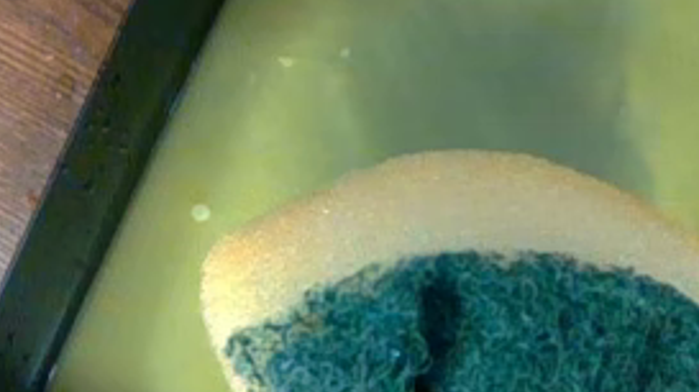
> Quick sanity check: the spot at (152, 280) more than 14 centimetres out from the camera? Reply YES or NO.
YES
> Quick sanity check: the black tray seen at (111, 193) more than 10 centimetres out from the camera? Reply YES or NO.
YES
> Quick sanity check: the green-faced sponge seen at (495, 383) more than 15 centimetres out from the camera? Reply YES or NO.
NO
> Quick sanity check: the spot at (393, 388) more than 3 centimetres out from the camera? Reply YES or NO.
YES
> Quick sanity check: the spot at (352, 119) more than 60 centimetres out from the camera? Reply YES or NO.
NO
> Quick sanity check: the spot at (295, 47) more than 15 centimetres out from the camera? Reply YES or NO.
YES
